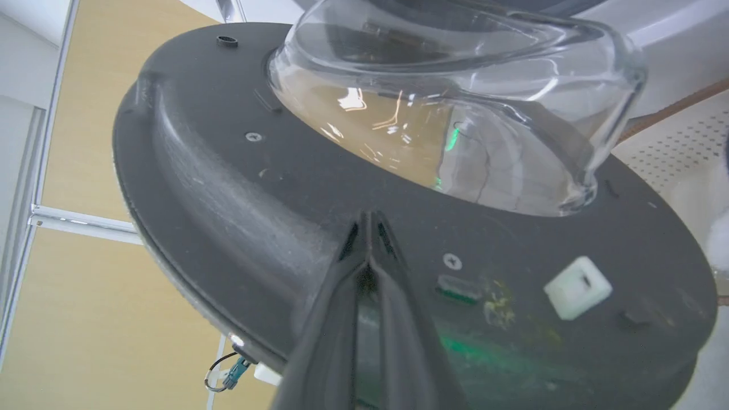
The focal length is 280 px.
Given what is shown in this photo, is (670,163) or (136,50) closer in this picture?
(670,163)

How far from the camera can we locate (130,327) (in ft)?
3.315

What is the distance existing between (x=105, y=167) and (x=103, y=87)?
0.888 feet

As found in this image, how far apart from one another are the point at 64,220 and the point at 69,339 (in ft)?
1.409

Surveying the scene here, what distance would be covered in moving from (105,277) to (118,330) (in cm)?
20.7

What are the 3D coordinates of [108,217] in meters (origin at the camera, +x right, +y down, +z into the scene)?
(-0.908, 0.057, 0.971)

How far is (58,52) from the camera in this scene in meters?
0.833

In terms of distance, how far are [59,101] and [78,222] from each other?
0.413 m

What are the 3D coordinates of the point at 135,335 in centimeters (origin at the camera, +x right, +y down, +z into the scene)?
(-85.2, 50.1, 101.4)

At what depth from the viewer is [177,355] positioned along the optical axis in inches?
41.11

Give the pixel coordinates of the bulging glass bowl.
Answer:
[455, 113]

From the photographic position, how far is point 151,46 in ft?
3.024

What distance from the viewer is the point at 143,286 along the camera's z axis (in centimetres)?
101.1

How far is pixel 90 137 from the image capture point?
0.921 meters

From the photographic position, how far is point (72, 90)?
2.894ft

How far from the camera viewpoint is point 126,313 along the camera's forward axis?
1002mm

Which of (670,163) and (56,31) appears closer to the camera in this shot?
(670,163)
